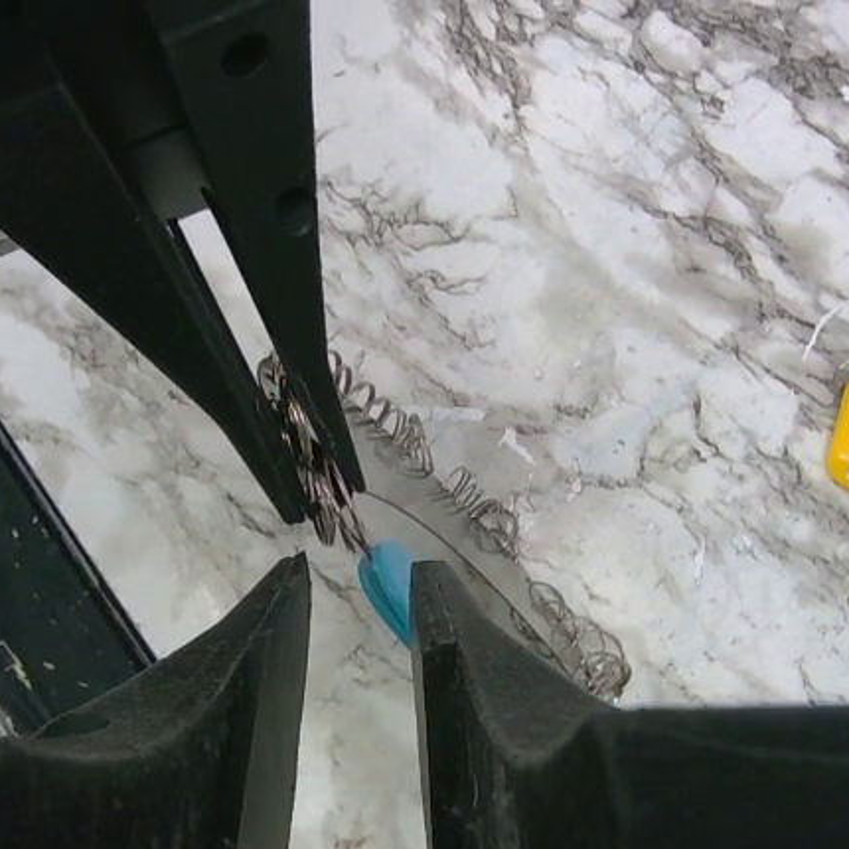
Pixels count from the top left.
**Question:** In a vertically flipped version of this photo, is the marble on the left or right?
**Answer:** right

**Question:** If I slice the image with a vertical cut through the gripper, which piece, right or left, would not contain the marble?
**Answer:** left

